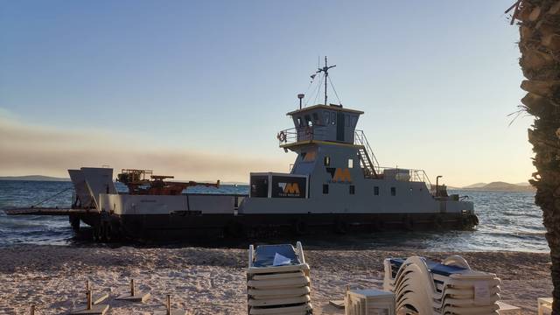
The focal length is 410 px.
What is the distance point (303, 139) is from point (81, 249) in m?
14.3

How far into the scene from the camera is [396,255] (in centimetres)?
1541

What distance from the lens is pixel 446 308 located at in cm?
517

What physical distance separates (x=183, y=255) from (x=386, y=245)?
11524 millimetres

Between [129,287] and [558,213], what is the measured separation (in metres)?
8.86

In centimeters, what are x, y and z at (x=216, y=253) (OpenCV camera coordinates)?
(-230, 348, 1499)

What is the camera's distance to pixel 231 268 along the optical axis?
1272 centimetres

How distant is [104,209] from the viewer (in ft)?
73.5

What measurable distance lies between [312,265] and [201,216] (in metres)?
9.41

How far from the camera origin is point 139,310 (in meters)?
7.80

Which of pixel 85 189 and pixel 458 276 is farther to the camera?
pixel 85 189

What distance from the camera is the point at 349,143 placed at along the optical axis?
84.8 ft

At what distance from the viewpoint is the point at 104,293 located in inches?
350

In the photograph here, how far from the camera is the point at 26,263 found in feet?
42.8

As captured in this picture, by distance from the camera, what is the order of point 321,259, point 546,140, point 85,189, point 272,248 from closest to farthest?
point 546,140
point 272,248
point 321,259
point 85,189

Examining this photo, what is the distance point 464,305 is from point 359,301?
129cm

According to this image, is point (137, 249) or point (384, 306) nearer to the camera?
point (384, 306)

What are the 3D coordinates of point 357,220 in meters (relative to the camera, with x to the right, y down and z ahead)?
(4.74, 3.83, 25.28)

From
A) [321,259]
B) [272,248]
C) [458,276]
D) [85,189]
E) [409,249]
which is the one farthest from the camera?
[85,189]

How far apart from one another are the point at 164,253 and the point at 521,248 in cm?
2114

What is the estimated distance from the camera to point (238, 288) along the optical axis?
9914 millimetres

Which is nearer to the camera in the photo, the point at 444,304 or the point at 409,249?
the point at 444,304

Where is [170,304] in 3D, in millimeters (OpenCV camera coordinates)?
(-2164, 2888, 8133)
